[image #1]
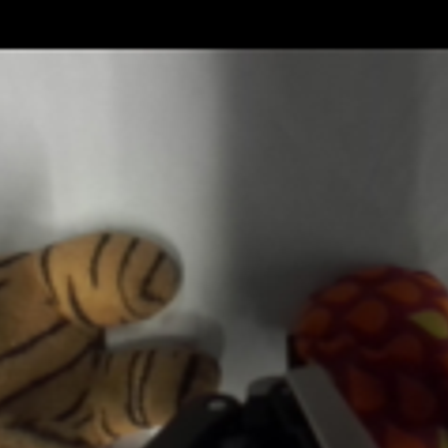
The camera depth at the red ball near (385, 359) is 11.3 cm.
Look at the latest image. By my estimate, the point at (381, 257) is 15.4 cm from the camera.
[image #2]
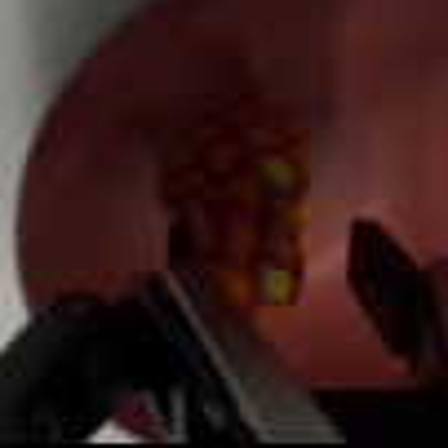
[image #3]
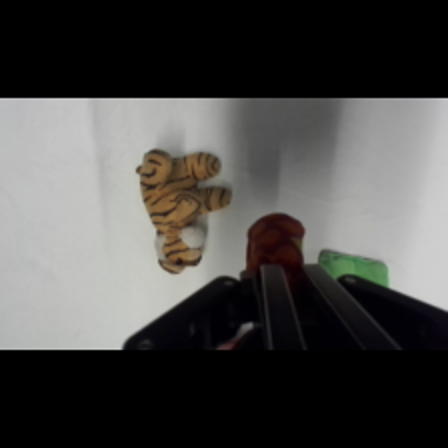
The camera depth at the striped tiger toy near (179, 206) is 23.9 cm.
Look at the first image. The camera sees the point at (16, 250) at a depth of 16.6 cm.
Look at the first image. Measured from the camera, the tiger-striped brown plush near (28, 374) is 13.4 cm away.
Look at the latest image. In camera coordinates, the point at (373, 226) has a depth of 29.3 cm.
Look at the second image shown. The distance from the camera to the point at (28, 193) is 14.6 cm.
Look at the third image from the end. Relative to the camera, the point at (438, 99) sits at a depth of 14.6 cm.
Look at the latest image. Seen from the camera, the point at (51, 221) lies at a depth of 32.1 cm.
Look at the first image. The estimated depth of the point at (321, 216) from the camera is 15.4 cm.
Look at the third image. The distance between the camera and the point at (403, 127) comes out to 26.6 cm.
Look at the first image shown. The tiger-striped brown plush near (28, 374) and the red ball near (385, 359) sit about 10.2 cm from each other.
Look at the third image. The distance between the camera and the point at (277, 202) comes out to 29.4 cm.
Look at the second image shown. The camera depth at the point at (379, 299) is 13.9 cm.
